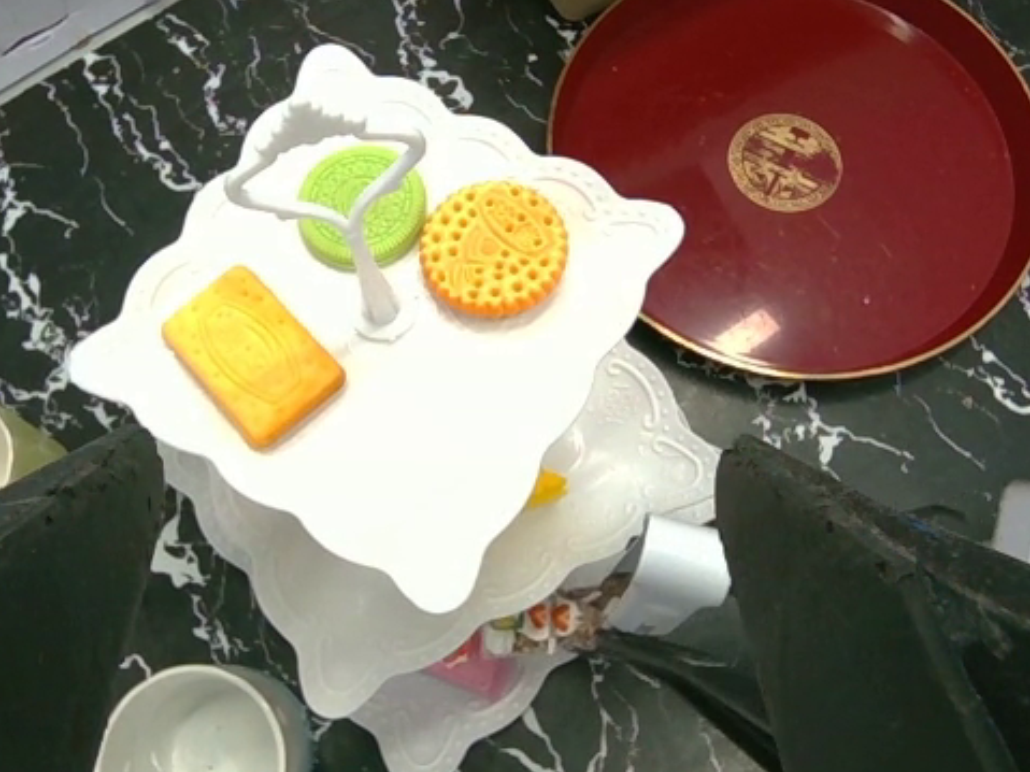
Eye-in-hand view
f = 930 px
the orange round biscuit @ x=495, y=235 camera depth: 29.9 centimeters.
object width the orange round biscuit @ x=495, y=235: 4.7 centimeters.
